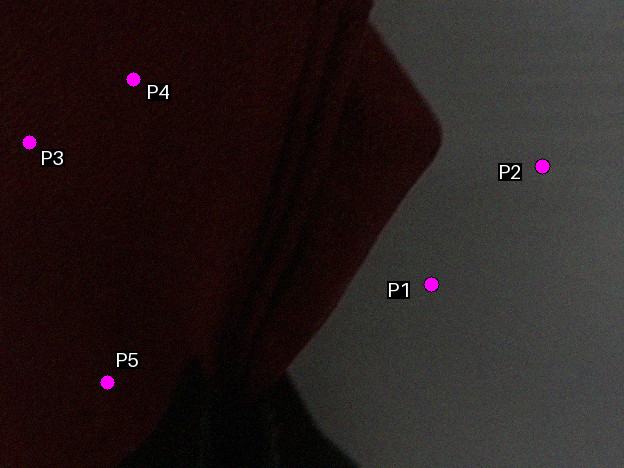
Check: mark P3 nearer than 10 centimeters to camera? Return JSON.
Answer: {"answer": false}
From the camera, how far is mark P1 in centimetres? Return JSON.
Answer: {"answer_cm": 16.7}
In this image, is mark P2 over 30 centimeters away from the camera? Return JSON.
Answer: {"answer": false}
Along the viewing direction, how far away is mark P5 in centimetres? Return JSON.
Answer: {"answer_cm": 17.2}
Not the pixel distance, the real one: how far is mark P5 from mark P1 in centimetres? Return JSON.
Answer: {"answer_cm": 6.8}
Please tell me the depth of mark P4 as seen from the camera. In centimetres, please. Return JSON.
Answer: {"answer_cm": 14.8}
